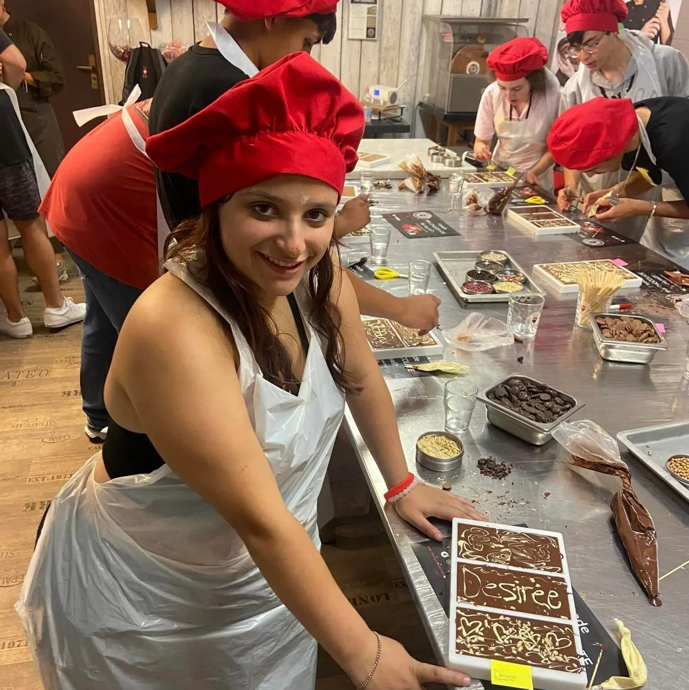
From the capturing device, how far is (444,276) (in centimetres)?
215

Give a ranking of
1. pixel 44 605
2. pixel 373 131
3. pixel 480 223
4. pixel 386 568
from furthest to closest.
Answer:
1. pixel 373 131
2. pixel 480 223
3. pixel 386 568
4. pixel 44 605

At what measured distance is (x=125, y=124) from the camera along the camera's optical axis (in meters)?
1.78

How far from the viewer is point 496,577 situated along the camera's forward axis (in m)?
0.98

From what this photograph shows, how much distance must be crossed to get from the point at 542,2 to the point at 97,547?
5.68 metres

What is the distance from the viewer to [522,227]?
2.68 m

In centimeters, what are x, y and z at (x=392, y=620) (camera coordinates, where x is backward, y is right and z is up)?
(-195, 15, -88)

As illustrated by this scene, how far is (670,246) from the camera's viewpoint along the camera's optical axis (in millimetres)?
2611

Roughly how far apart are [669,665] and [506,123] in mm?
3309

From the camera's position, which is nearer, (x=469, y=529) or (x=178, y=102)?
(x=469, y=529)

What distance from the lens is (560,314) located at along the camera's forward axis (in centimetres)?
193

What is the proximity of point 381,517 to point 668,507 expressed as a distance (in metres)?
0.55

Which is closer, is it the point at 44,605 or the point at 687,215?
the point at 44,605

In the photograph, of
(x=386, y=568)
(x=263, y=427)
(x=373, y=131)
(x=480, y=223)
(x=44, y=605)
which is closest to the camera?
(x=263, y=427)

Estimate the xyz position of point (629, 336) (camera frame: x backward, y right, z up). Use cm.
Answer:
(-167, 78, 2)

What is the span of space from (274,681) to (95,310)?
1.58 meters

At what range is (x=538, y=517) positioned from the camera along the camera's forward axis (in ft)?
3.73

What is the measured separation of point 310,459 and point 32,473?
184 centimetres

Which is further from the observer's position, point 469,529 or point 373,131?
point 373,131

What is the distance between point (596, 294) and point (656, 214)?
2.86 feet

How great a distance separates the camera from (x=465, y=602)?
0.94m

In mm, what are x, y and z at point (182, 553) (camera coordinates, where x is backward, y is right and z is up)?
(-1078, -289, -372)

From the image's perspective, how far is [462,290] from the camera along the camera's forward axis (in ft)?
6.56
